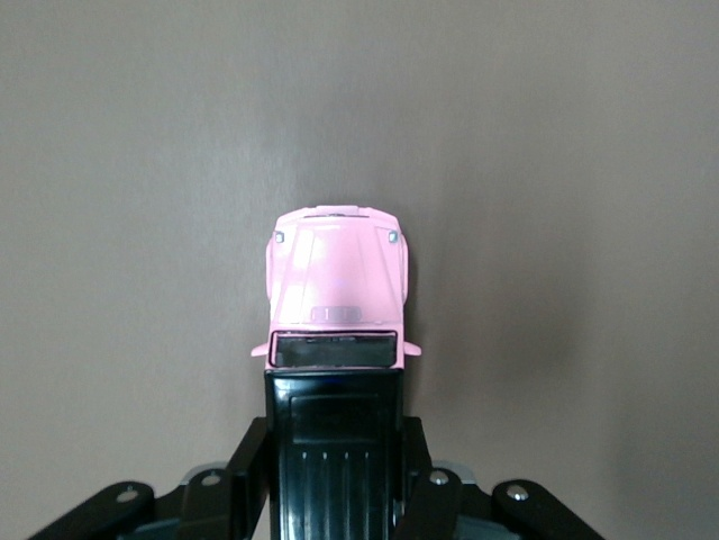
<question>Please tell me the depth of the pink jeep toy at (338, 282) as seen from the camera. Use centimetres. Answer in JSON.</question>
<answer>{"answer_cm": 15.3}</answer>
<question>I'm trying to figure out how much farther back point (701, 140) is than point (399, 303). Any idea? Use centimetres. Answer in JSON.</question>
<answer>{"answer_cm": 3.1}</answer>
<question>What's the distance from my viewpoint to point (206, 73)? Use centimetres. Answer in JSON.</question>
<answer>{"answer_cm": 18.2}</answer>
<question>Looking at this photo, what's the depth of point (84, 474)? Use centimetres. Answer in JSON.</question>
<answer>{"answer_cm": 19.0}</answer>
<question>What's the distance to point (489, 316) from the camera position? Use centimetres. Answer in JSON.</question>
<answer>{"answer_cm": 18.9}</answer>
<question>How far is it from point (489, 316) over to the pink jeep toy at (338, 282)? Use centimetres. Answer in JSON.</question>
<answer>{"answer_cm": 7.5}</answer>
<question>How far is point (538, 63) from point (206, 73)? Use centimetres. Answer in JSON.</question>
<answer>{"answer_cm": 14.1}</answer>
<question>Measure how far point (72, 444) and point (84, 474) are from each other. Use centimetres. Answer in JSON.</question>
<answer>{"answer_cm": 1.4}</answer>
